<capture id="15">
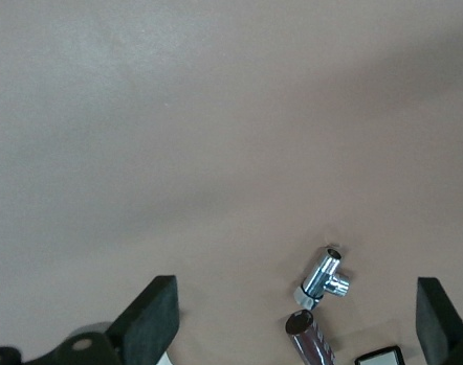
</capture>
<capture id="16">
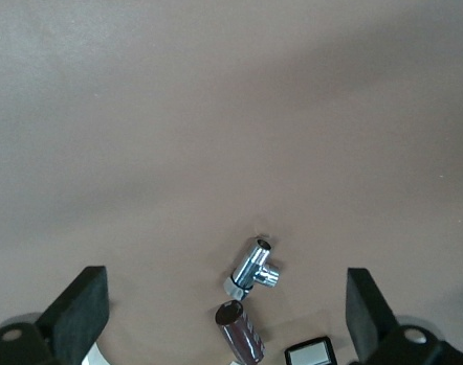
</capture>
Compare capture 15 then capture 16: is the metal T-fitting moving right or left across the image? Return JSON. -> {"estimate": "left"}
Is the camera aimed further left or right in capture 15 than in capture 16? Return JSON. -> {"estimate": "left"}
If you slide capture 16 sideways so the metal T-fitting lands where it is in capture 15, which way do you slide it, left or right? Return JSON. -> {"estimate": "right"}
